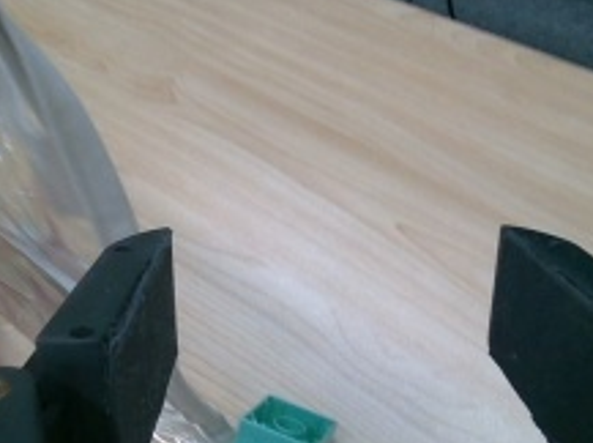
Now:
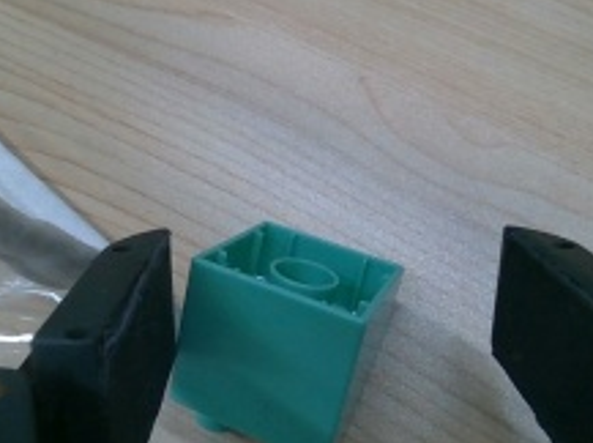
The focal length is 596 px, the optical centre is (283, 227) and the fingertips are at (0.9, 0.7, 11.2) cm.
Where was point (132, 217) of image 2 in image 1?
[204, 378]
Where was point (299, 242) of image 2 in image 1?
[286, 407]
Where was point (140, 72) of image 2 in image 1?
[212, 292]
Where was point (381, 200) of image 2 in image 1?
[338, 383]
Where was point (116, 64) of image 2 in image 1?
[197, 284]
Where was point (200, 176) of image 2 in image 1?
[244, 359]
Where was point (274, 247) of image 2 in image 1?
[274, 410]
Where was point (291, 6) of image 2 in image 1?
[299, 261]
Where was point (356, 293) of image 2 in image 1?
[313, 435]
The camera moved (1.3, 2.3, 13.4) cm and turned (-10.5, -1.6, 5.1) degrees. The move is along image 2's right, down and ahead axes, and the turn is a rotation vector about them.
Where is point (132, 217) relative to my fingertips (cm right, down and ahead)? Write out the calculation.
In image 1: (204, 378)
Lens distortion: small
With the camera's turn undone = (204, 378) rotated by (10.5, 1.6, -5.1) degrees = (231, 271)
Parallax in x = 231 - 132 = 99 px
Pixels from centre = 231 - 283 = -52 px
Depth = (focal length * move right - pixels from centre * move ahead) / parallax = (596 * 1.3 - (-52) * 13.4) / 99 = (774.8 - (-696.8)) / 99 = 1471.6 / 99 = 14.9 cm
Right of the camera = (x - centre x) * depth / focal length = (132 - 283) * 14.9 / 596 = -3.8 cm
Down from the camera = (y - centre y) * depth / focal length = (217 - 227) * 14.9 / 596 = -0.2 cm
From the fingertips = (right, down, depth) - fingertips = (-3.8, -0.2, 14.9) - (0.9, 0.7, 11.2) = (-4.7, -0.9, 3.7) cm
Is that point where the fingertips would close? no
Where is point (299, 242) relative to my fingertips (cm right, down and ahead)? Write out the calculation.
In image 1: (286, 407)
Lens distortion: small
With the camera's turn undone = (286, 407) rotated by (10.5, 1.6, -5.1) degrees = (313, 291)
Parallax in y = 291 - 242 = 49 px
Pixels from centre = 291 - 227 = 64 px
Depth = (focal length * move down - pixels from centre * move ahead) / parallax = (596 * 2.3 - 64 * 13.4) / 49 = (1370.8 - 857.6) / 49 = 513.2 / 49 = 10.5 cm
Right of the camera = (x - centre x) * depth / focal length = (299 - 283) * 10.5 / 596 = 0.3 cm
Down from the camera = (y - centre y) * depth / focal length = (242 - 227) * 10.5 / 596 = 0.3 cm
From the fingertips = (right, down, depth) - fingertips = (0.3, 0.3, 10.5) - (0.9, 0.7, 11.2) = (-0.6, -0.4, -0.7) cm
Is that point where the fingertips would close? yes
